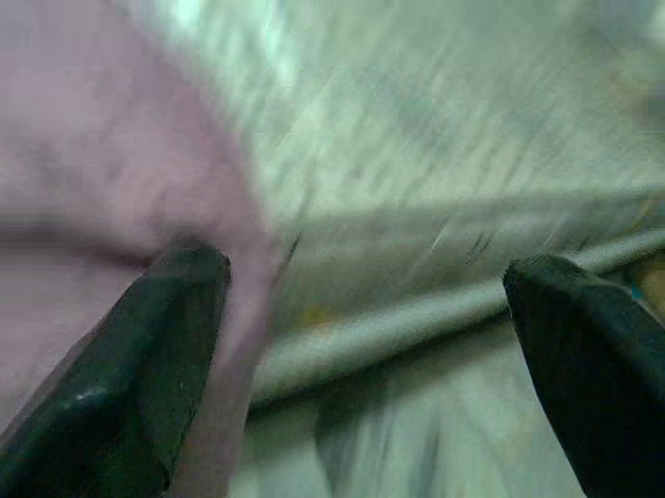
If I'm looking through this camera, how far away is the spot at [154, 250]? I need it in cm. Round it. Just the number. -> 10
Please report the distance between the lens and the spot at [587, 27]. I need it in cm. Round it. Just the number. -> 82
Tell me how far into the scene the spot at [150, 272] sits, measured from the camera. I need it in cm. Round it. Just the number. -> 8
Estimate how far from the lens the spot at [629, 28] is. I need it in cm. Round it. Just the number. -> 78
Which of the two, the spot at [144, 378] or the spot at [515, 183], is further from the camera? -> spot at [515, 183]
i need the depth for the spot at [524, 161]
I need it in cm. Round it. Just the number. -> 34
